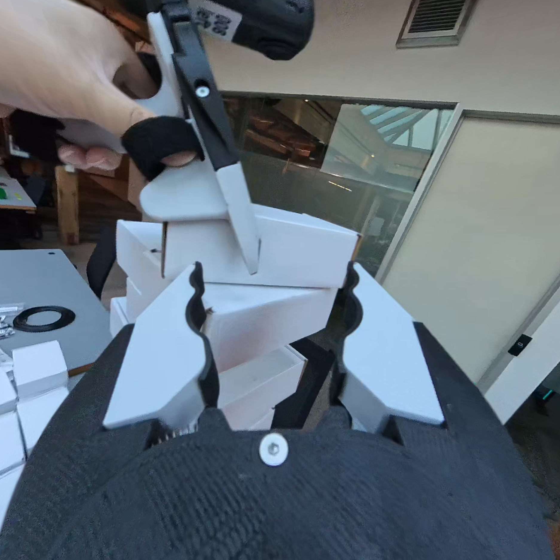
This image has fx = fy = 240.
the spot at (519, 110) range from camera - 145 centimeters
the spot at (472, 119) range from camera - 163 centimeters
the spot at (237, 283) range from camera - 18 centimeters
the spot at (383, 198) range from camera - 202 centimeters
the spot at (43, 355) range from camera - 74 centimeters
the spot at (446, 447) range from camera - 5 centimeters
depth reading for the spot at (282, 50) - 17 centimeters
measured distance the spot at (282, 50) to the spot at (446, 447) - 23 centimeters
